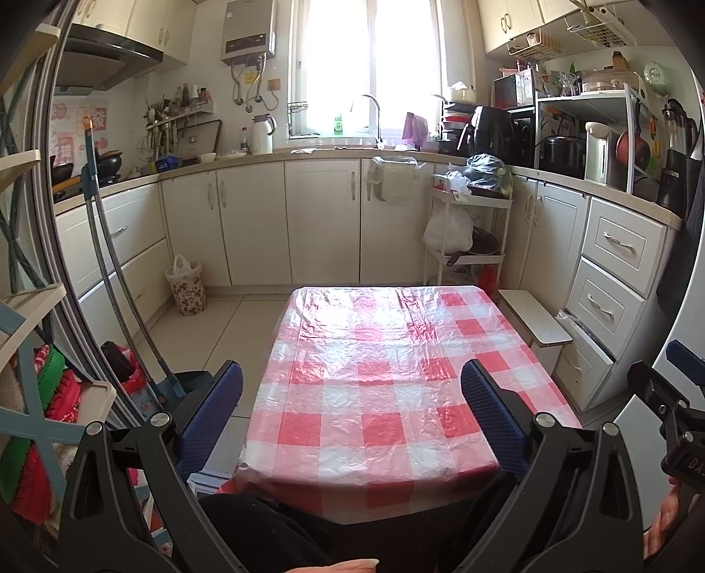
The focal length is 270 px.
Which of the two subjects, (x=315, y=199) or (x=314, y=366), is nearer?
(x=314, y=366)

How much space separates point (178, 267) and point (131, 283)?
0.966ft

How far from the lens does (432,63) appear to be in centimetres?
142.8

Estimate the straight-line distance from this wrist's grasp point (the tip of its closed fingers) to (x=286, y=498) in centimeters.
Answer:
27.3

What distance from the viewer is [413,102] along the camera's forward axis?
5.165 ft

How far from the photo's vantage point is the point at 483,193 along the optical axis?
1.06 metres

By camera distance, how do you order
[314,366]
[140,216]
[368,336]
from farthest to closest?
[140,216]
[368,336]
[314,366]

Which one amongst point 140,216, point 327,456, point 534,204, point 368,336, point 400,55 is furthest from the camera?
point 400,55

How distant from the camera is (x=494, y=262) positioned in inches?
47.56

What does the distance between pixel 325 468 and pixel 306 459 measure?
2.7 cm

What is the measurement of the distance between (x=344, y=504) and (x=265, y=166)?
135.0 cm

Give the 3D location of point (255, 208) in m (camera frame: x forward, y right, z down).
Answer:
(1.301, -0.488, -0.400)

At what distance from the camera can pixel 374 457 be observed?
0.951 feet

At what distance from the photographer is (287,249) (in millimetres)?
1414

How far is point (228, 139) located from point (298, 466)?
1.93 metres

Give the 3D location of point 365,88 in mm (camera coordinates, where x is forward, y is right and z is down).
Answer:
(1548, 106, -1396)

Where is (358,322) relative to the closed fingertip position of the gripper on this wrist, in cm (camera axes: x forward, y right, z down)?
(44.0, 1.6, 4.3)

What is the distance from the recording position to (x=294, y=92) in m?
1.52

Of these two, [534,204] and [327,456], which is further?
[534,204]

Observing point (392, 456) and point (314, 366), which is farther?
point (314, 366)

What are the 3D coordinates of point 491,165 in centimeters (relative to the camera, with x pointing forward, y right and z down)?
(101.4, 63.1, -54.2)

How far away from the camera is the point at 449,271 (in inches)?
56.30

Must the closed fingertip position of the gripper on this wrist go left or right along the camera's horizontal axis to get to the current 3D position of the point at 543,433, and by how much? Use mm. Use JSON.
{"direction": "right", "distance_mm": 58}

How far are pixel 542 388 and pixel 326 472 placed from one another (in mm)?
379

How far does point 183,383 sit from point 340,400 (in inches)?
31.80

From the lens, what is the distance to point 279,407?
361 mm

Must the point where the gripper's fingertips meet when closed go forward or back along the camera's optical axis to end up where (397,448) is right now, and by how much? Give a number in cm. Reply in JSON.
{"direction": "forward", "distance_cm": 17.0}
